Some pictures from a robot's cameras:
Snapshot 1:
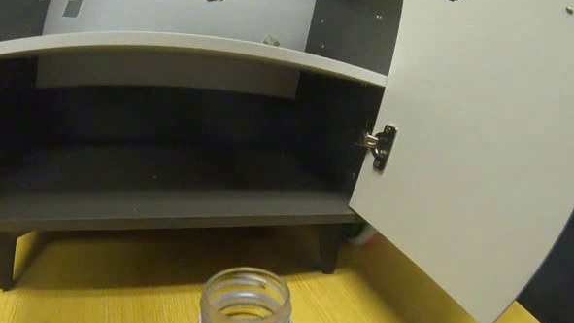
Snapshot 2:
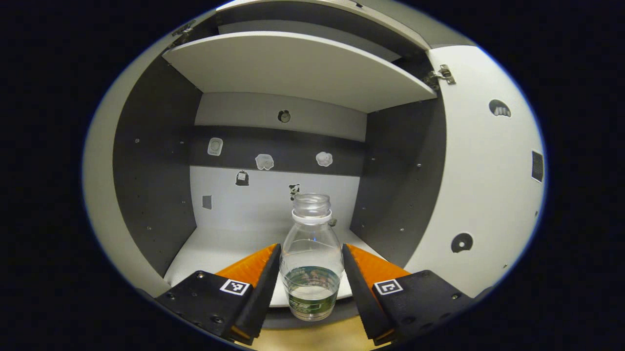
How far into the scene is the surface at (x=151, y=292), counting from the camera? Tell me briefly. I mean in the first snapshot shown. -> 29.6 centimeters from the camera.
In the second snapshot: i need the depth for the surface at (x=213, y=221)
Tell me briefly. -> The depth is 34.7 centimeters.
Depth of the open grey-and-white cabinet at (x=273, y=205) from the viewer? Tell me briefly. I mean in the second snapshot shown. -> 38.3 centimeters from the camera.
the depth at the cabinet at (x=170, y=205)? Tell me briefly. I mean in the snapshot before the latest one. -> The camera is 28.3 centimeters from the cabinet at (x=170, y=205).
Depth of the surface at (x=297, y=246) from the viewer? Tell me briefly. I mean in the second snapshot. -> It's roughly 11.7 centimeters from the lens.
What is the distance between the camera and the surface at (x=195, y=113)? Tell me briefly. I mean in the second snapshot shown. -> 27.7 centimeters, roughly.
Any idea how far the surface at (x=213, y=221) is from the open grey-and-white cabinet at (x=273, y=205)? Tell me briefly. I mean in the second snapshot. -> Approximately 18.2 centimeters.
